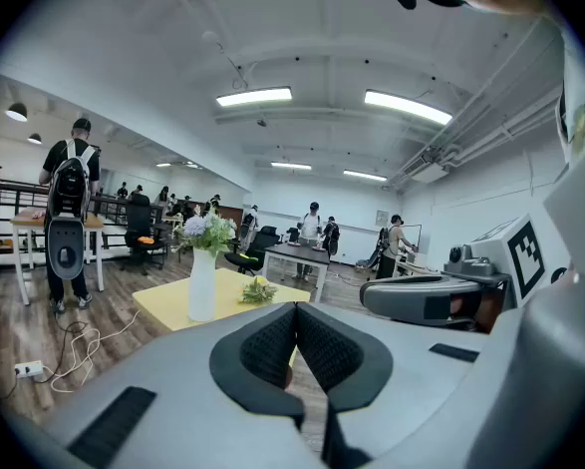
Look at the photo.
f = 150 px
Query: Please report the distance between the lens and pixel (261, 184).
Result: 6.20 m
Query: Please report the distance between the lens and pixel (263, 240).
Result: 2.81 m
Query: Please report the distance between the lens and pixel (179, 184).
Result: 5.61 m
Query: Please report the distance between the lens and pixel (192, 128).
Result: 2.83 m
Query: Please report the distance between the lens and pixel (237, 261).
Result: 2.23 m
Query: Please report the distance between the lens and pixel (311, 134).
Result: 3.68 m
